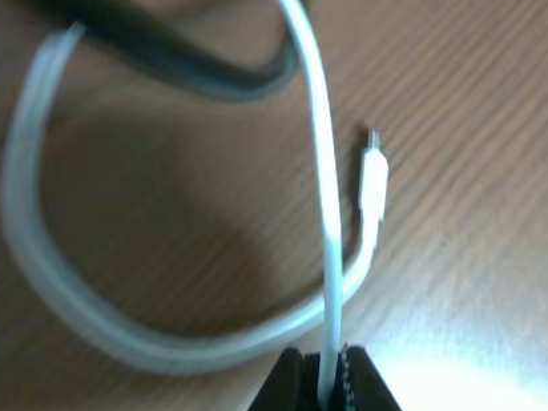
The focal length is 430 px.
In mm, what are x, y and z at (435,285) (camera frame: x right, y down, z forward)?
(51, 25, 130)

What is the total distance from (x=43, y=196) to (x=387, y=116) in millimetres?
103

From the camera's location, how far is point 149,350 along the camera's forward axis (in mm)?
127

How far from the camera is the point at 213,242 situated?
0.424 ft

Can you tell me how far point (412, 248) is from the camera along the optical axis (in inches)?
5.13

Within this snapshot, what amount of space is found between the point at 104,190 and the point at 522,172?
12.9 centimetres

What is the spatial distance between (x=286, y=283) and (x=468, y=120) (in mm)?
78

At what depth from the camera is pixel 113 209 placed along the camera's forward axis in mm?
130

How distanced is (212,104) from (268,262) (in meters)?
0.050

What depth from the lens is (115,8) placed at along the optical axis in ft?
0.438

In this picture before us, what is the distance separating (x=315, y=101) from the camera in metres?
0.133

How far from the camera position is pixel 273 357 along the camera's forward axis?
12.7 cm

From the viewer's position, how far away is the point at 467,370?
12.8 cm

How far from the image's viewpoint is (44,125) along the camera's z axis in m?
0.131

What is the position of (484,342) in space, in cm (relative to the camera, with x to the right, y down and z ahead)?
(6.7, 4.3, 12.9)

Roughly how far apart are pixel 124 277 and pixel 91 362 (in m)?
0.025

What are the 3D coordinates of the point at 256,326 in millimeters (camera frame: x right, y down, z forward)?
(-5, 36, 128)
